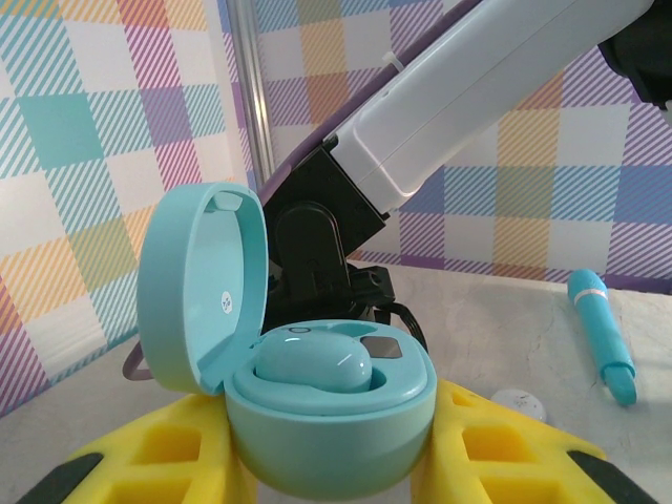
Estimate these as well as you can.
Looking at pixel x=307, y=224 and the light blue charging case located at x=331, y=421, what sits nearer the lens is the light blue charging case located at x=331, y=421.
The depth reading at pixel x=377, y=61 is 718 millimeters.
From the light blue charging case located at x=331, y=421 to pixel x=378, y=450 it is 9 millimeters.
